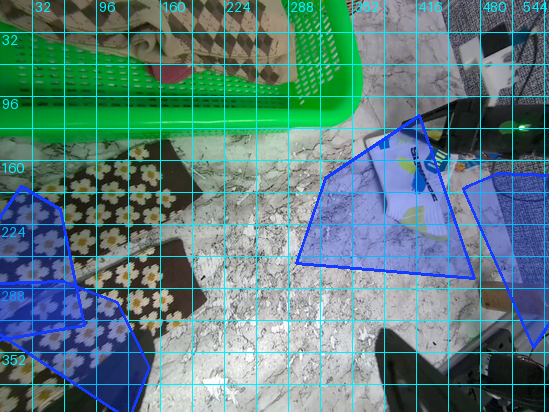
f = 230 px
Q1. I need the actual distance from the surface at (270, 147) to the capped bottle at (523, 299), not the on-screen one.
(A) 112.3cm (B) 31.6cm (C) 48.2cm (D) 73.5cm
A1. (C)

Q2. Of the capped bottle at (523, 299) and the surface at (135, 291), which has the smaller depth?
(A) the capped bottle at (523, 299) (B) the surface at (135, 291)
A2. (B)

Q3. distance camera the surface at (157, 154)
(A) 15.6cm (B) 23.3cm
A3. (B)

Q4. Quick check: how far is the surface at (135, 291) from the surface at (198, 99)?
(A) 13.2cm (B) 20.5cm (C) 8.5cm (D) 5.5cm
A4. (B)

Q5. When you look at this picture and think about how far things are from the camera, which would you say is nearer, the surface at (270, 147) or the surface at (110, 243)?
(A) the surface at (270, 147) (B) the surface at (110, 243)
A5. (B)

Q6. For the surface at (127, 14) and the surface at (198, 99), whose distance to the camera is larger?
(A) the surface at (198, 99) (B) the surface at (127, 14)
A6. (A)

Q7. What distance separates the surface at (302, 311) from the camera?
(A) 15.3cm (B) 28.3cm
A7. (B)

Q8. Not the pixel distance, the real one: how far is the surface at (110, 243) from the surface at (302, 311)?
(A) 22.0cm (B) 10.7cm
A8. (A)

